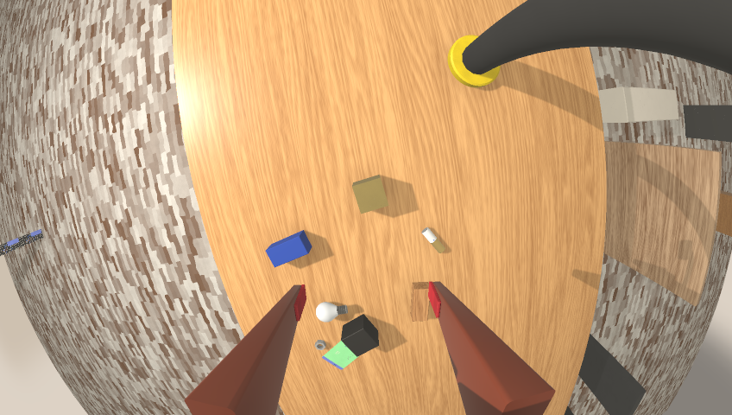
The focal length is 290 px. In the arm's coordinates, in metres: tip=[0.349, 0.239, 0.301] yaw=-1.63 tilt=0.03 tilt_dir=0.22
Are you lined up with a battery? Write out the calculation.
Battery: at (433, 240)
Going straight down, the gripper lands at: (366, 203)
Offset right in the image ~ 0.111 m
Offset up in the image ~ -0.073 m
Image right, in the arm's axes = (cos(yaw), sin(yaw)) = (cos(-1.63), sin(-1.63)) = (-0.059, -0.998)
Image up, in the arm's axes = (-sin(yaw), cos(yaw)) = (0.998, -0.059)
Move = offset right * image right + offset up * image up = 0.111 * (-0.059, -0.998) + (-0.073) * (0.998, -0.059) = (-0.079, -0.106) m
Target = tip + move = (0.349, 0.239) + (-0.079, -0.106) = (0.270, 0.133) m
Distance to move = sqrt((-0.079)**2 + (-0.106)**2) = 0.132 m
Lined up (within 0.02 m)? 0.132 >= 0.02, so no
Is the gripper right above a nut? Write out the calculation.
Nut: at (320, 342)
Going straight down, the gripper lands at: (366, 203)
Offset right in the image ~ -0.097 m
Offset up in the image ~ -0.286 m
Image right, in the arm's axes = (cos(yaw), sin(yaw)) = (cos(-1.63), sin(-1.63)) = (-0.059, -0.998)
Image up, in the arm's axes = (-sin(yaw), cos(yaw)) = (0.998, -0.059)
Move = offset right * image right + offset up * image up = -0.097 * (-0.059, -0.998) + (-0.286) * (0.998, -0.059) = (-0.280, 0.114) m
Target = tip + move = (0.349, 0.239) + (-0.280, 0.114) = (0.069, 0.353) m
Distance to move = sqrt((-0.280)**2 + 0.114**2) = 0.302 m
Lined up (within 0.02 m)? 0.302 >= 0.02, so no
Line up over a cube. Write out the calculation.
Cube: at (369, 194)
Going straight down, the gripper lands at: (366, 203)
Offset right in the image ~ 0.005 m
Offset up in the image ~ 0.013 m
Image right, in the arm's axes = (cos(yaw), sin(yaw)) = (cos(-1.63), sin(-1.63)) = (-0.059, -0.998)
Image up, in the arm's axes = (-sin(yaw), cos(yaw)) = (0.998, -0.059)
Move = offset right * image right + offset up * image up = 0.005 * (-0.059, -0.998) + 0.013 * (0.998, -0.059) = (0.013, -0.006) m
Target = tip + move = (0.349, 0.239) + (0.013, -0.006) = (0.362, 0.233) m
Distance to move = sqrt(0.013**2 + (-0.006)**2) = 0.014 m
Already lined up (within 0.02 m)? 0.014 < 0.02, so yes
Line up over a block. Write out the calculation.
Block: at (419, 301)
Going straight down, the gripper lands at: (366, 203)
Offset right in the image ~ 0.090 m
Offset up in the image ~ -0.180 m
Image right, in the arm's axes = (cos(yaw), sin(yaw)) = (cos(-1.63), sin(-1.63)) = (-0.059, -0.998)
Image up, in the arm's axes = (-sin(yaw), cos(yaw)) = (0.998, -0.059)
Move = offset right * image right + offset up * image up = 0.090 * (-0.059, -0.998) + (-0.180) * (0.998, -0.059) = (-0.185, -0.079) m
Target = tip + move = (0.349, 0.239) + (-0.185, -0.079) = (0.164, 0.160) m
Distance to move = sqrt((-0.185)**2 + (-0.079)**2) = 0.201 m
Already lined up (within 0.02 m)? 0.201 >= 0.02, so no
